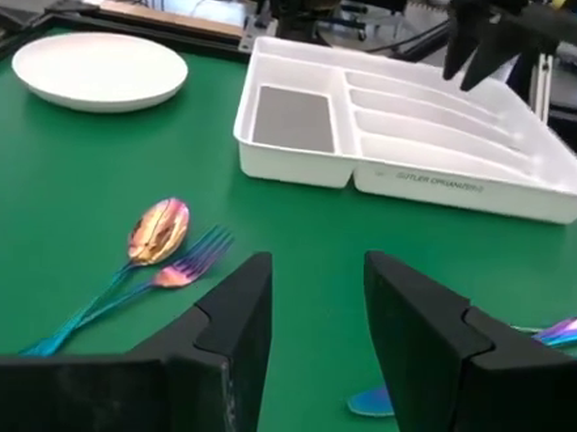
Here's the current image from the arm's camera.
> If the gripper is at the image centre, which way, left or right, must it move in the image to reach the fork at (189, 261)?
left
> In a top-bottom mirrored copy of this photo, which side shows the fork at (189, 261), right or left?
left
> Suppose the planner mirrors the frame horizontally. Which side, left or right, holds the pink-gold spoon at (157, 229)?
right
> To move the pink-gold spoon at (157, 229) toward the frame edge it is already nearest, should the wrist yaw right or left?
right
